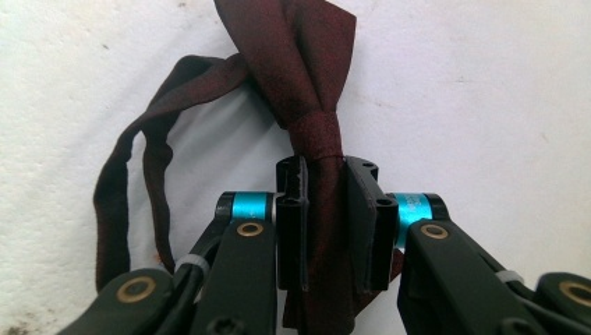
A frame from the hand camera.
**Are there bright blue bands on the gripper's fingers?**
Yes, there is a bright blue band on each side of the gripper.

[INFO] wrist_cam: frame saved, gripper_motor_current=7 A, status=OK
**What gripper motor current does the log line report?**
The log line reports a gripper motor current of 7 A.

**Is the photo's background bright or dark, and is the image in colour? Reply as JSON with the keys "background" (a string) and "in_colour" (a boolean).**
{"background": "bright", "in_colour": true}

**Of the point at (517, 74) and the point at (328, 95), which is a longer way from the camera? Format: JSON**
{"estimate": "point at (517, 74)"}

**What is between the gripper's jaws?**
A dark maroon bow tie

